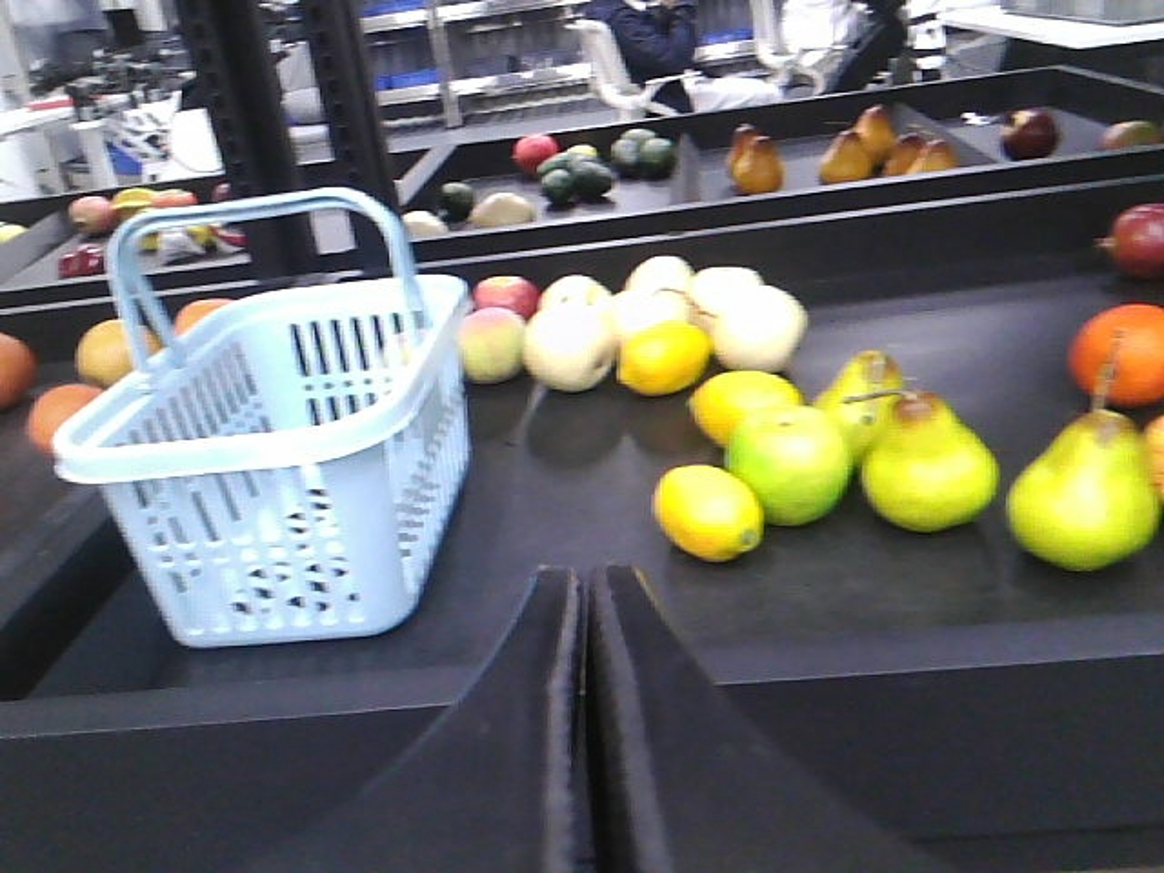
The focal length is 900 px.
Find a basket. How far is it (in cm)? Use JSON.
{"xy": [277, 459], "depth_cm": 46.2}
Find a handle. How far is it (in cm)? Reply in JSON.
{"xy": [135, 299], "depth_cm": 58.1}
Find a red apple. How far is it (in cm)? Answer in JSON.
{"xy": [91, 213], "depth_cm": 177.4}
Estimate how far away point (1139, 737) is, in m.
0.381
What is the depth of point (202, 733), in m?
0.403
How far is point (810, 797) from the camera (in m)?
0.069
